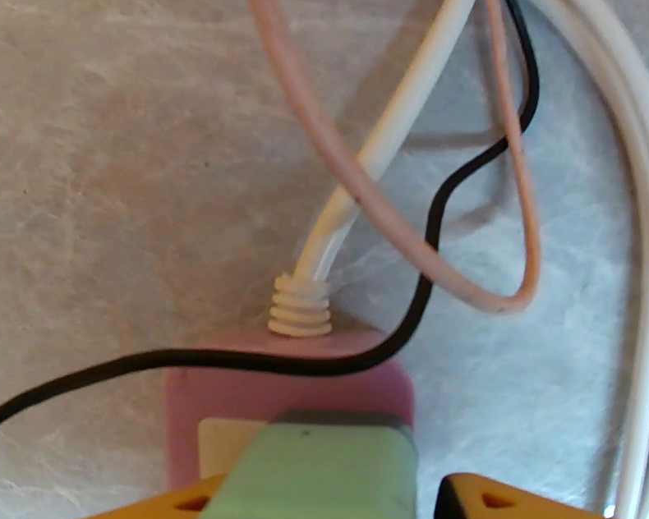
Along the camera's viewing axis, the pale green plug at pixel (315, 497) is 6 centimetres out.
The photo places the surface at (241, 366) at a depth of 10 centimetres.
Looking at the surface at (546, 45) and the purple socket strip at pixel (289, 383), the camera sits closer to the purple socket strip at pixel (289, 383).
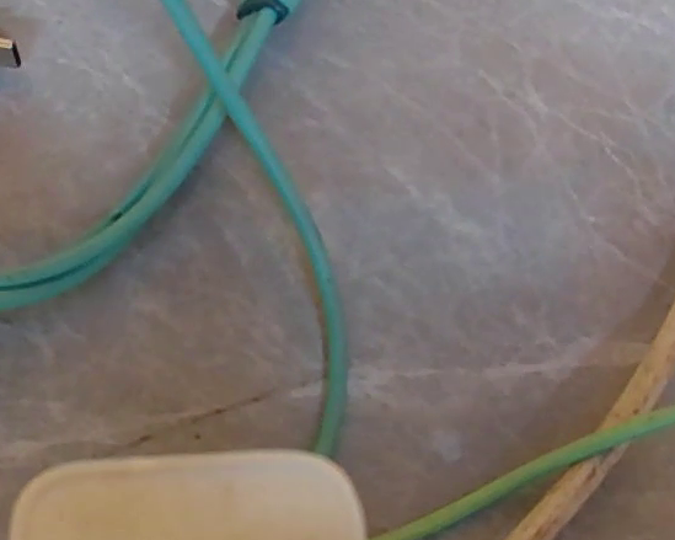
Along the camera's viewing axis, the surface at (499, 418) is 16 centimetres out.
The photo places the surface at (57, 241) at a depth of 15 centimetres.
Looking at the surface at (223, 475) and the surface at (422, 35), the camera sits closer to the surface at (223, 475).
